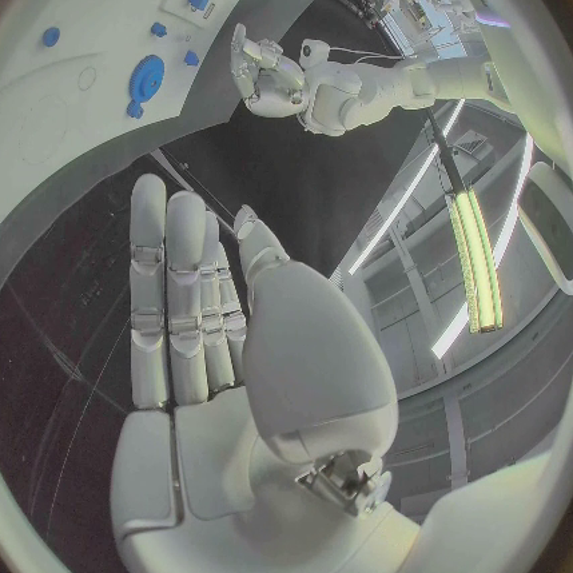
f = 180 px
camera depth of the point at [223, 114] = 53 cm
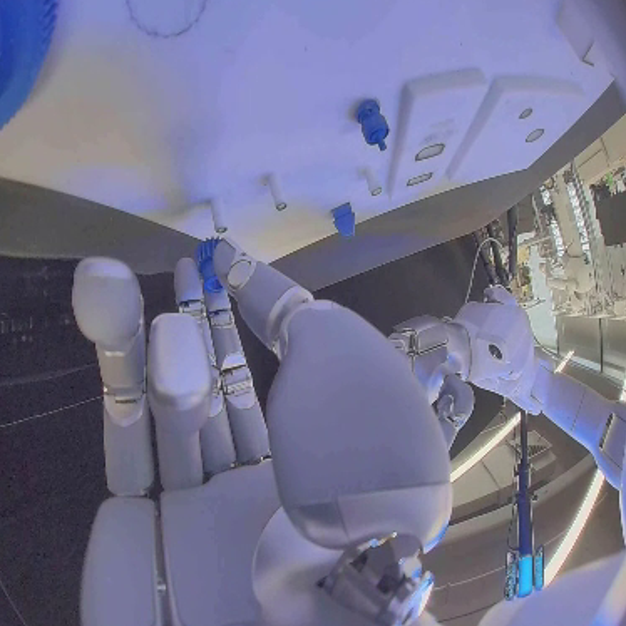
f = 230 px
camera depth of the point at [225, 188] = 13 cm
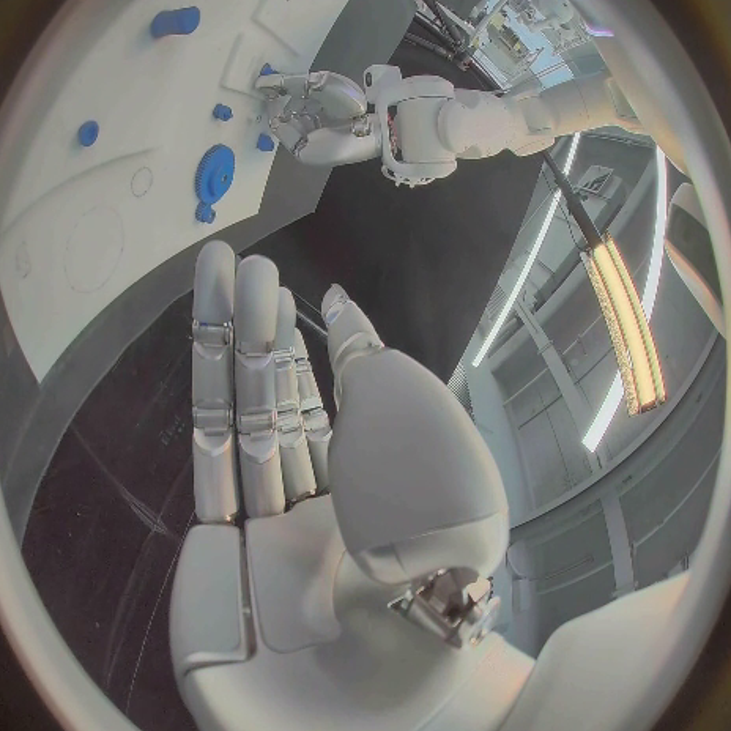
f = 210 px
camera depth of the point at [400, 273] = 118 cm
